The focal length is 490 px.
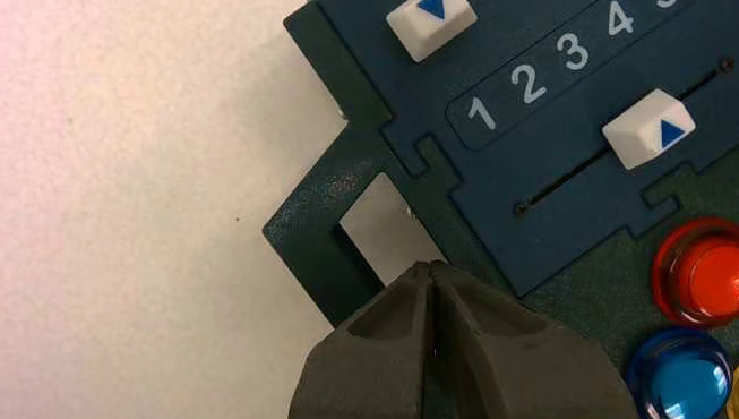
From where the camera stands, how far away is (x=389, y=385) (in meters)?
0.074

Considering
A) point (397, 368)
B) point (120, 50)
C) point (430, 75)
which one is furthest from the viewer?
point (120, 50)

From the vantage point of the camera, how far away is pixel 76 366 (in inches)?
8.65

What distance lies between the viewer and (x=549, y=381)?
7.2cm

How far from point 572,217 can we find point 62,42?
20.2 cm

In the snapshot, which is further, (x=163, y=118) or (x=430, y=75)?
(x=163, y=118)

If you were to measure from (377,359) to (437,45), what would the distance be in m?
0.074

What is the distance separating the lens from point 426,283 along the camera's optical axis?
0.390ft

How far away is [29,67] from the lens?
0.659 ft

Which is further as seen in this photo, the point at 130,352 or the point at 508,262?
the point at 130,352

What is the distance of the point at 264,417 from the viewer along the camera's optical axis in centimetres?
22.5

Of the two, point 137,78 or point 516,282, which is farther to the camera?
point 137,78

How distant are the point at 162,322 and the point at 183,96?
0.097m

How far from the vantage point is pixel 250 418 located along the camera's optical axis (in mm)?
225

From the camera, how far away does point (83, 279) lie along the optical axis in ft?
0.702

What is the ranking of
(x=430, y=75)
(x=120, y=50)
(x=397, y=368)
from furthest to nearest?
1. (x=120, y=50)
2. (x=430, y=75)
3. (x=397, y=368)

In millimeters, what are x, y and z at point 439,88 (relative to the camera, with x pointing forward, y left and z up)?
(120, -18, 30)

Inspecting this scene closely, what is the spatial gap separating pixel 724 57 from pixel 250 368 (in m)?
0.208

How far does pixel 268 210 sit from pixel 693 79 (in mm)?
159

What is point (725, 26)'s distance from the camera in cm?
12.1

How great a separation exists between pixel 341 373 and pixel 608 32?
104 mm

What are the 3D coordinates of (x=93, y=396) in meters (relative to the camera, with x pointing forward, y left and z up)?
(0.222, 0.120, -0.082)

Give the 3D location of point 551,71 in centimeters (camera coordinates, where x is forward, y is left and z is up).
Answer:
(12.0, -4.6, 3.5)
